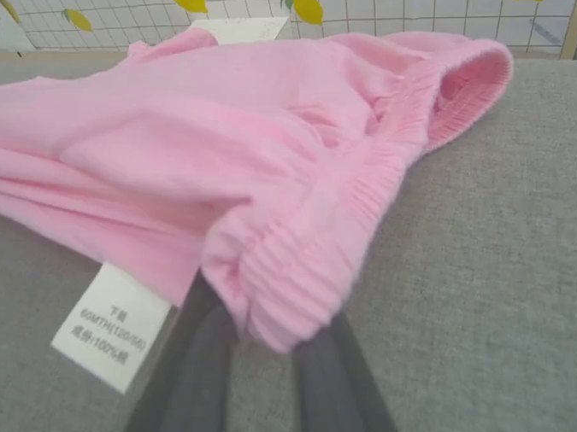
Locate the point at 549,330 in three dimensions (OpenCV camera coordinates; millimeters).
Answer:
(78, 34, 138)

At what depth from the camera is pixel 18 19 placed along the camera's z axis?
94.1cm

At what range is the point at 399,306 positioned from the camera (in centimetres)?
14.5

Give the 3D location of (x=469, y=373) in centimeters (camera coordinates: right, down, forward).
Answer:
(5.3, 4.6, 13.3)

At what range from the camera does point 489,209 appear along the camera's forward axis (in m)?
0.162

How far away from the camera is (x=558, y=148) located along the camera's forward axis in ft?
0.575

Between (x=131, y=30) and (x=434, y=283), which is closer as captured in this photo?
(x=434, y=283)

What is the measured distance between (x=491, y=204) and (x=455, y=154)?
2.8 cm

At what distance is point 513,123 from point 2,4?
3.846ft

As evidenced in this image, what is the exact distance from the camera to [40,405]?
0.466 feet

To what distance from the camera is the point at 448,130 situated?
183mm

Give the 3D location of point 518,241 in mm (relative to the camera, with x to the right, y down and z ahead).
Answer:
(78, 8, 154)

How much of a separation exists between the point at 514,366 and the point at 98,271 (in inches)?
5.94

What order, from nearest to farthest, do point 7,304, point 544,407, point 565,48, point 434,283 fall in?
point 544,407
point 434,283
point 7,304
point 565,48

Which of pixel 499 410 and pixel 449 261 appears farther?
pixel 449 261

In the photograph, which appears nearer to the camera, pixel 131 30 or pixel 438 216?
pixel 438 216

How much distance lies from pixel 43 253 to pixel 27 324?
0.036 metres

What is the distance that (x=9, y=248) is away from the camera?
0.191m

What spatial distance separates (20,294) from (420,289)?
6.31 inches

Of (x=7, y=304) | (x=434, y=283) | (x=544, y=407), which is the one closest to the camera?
(x=544, y=407)

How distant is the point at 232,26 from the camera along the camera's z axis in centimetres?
73.9

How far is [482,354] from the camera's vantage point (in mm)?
135

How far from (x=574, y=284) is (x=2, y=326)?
210 mm
